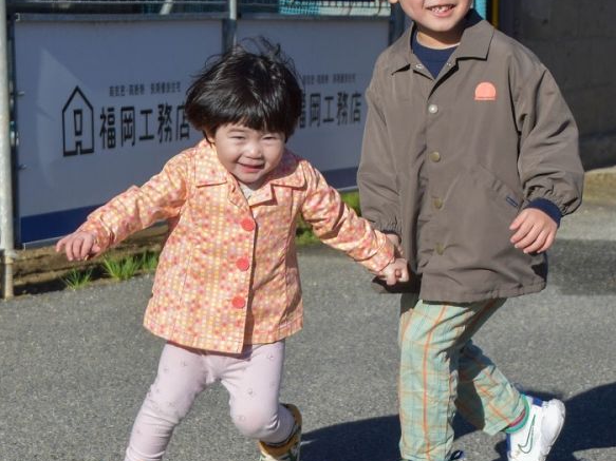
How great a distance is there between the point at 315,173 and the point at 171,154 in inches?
137

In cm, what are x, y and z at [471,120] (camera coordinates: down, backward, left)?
(-28, -359, -42)

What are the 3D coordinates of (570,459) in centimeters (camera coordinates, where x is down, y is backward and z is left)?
(70, -431, -79)

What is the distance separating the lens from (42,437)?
4.37 m

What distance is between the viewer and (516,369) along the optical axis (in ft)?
17.4

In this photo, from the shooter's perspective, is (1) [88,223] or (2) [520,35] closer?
(1) [88,223]

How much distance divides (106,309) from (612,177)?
536 centimetres

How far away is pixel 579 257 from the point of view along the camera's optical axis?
7474 mm

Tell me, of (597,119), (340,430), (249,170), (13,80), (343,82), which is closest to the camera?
(249,170)

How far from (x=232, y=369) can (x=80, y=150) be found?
3178 millimetres

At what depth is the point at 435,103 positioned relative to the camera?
11.9 ft

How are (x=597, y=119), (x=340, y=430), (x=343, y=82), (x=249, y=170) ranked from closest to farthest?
(x=249, y=170)
(x=340, y=430)
(x=343, y=82)
(x=597, y=119)

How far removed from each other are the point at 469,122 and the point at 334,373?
1.83 m

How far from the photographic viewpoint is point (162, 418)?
3.70 metres

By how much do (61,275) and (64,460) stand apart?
8.27ft

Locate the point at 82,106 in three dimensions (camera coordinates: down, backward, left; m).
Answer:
(-0.59, -6.59, 1.07)

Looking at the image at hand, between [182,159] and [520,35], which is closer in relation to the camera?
[182,159]

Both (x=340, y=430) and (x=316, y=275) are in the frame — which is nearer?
(x=340, y=430)

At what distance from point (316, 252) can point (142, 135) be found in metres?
1.22

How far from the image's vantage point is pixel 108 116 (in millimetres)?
6732

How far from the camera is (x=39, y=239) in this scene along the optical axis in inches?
254

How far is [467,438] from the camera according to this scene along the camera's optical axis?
14.8ft

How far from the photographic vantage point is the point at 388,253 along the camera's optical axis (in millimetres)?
3617
